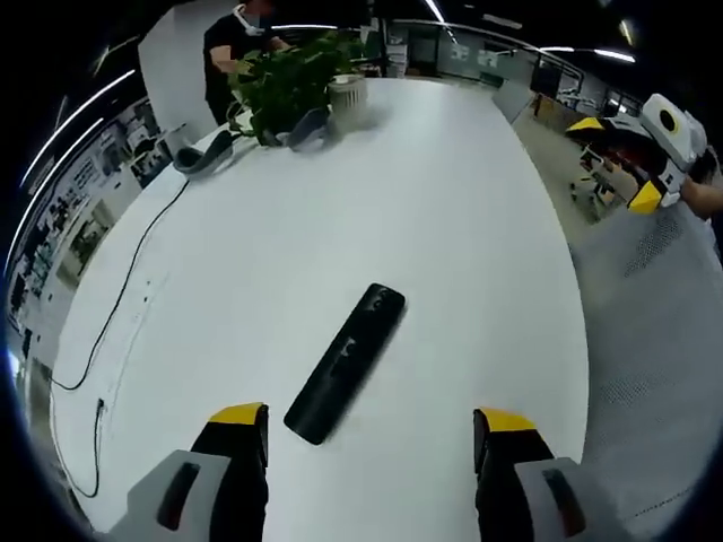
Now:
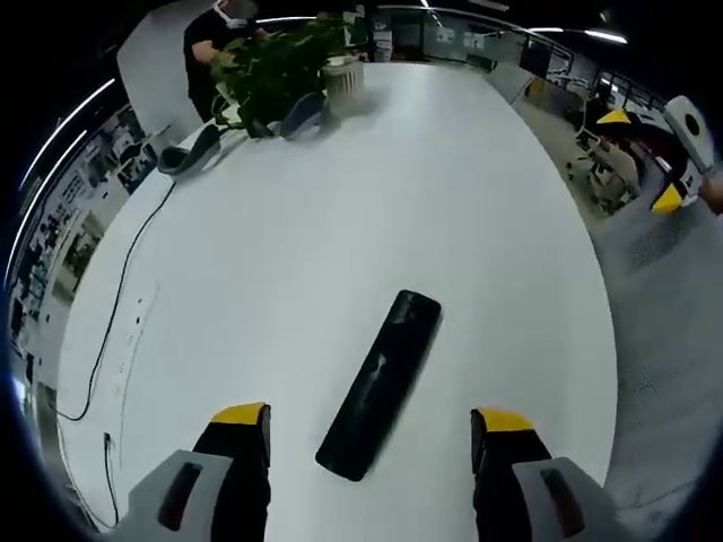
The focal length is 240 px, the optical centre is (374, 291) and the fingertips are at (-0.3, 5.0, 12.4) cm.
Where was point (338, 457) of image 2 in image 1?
[303, 421]
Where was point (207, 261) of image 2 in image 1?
[213, 253]
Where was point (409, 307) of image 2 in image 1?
[377, 298]
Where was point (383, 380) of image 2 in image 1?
[349, 358]
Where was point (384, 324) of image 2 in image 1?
[354, 310]
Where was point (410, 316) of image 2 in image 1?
[377, 305]
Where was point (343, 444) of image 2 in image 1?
[309, 410]
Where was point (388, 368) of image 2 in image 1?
[353, 348]
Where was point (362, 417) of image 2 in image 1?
[327, 388]
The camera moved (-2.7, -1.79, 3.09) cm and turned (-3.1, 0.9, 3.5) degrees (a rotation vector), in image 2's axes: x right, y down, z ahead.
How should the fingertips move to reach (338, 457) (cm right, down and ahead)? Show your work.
Match in image 1: (303, 421)
Lens distortion: too large to triangulate
Depth ≈ 13.4 cm
Right of the camera ≈ -2.4 cm
Down from the camera ≈ 11.4 cm
From the fingertips = (right, down, depth) − fingertips = (-2.4, 11.4, 13.4) − (-0.3, 5.0, 12.4) = (-2.1, 6.4, 1.0) cm
Would the fingertips close on that exact spot? no
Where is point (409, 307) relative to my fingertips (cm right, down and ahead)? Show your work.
Match in image 1: (377, 298)
Lens distortion: small
Without the rotation = (377, 298) rotated by (3.1, -0.9, -3.5) degrees = (373, 285)
Shift in x = 373 − 409 = -36 px
Pixels from centre = 373 − 374 = -1 px
Depth = (focal length × move right − pixels from centre × move ahead) / shift = (240 × (-2.7) − (-1) × 3.09) / (-36) = (-648 − (-3.09)) / (-36) = -644.91 / (-36) = 17.9 cm
Right of the camera = (x − centre x) × depth / focal length = (409 − 374) × 17.9 / 240 = 2.6 cm
Down from the camera = (y − centre y) × depth / focal length = (307 − 291) × 17.9 / 240 = 1.2 cm
From the fingertips = (right, down, depth) − fingertips = (2.6, 1.2, 17.9) − (-0.3, 5.0, 12.4) = (2.9, -3.8, 5.5) cm
Would the fingertips close on that exact spot? no
